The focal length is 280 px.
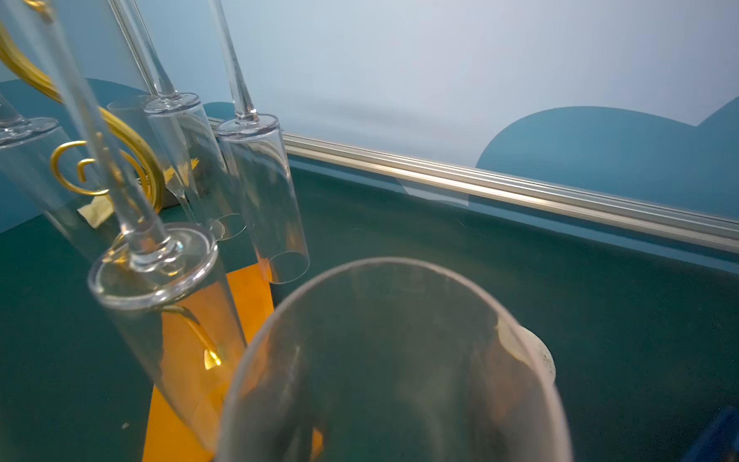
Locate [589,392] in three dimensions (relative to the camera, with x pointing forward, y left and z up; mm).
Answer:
(282, -220, -150)

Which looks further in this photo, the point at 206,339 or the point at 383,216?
the point at 383,216

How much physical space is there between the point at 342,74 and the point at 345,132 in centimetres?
10.2

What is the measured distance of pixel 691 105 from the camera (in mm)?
303

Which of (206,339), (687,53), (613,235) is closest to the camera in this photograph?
(206,339)

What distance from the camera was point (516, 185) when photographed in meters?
0.418

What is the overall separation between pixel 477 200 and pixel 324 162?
0.324m

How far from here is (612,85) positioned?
0.326 meters

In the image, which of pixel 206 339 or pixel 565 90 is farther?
pixel 565 90

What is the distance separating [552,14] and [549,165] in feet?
0.629

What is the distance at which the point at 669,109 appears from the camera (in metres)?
0.315

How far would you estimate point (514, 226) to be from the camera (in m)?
0.462

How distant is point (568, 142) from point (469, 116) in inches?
5.70

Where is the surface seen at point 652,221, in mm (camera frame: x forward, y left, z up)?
(357, -380, 11)

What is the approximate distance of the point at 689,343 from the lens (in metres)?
0.308

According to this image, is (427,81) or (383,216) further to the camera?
(383,216)

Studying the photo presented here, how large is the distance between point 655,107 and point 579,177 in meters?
0.115

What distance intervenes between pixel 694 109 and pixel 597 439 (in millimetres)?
362

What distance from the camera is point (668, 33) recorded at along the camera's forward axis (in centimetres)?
27.8

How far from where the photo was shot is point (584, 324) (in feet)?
1.091

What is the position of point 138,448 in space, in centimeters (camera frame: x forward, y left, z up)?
(27.6, 20.6, -18.1)

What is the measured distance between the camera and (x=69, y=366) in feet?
1.096

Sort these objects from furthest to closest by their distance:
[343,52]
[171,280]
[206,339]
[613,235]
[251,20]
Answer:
1. [251,20]
2. [343,52]
3. [613,235]
4. [206,339]
5. [171,280]
